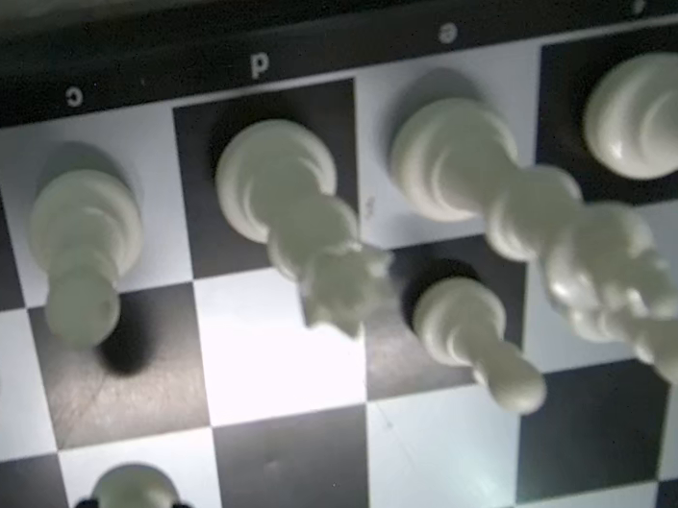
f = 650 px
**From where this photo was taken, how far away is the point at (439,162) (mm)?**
The camera is 114mm from the point at (439,162).

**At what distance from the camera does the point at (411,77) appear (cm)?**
Close to 11.8cm.

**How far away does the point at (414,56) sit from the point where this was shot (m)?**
0.116m.

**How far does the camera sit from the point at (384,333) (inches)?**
Maybe 5.5in.

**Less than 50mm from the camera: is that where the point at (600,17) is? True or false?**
False

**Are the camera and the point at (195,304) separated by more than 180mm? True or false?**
False

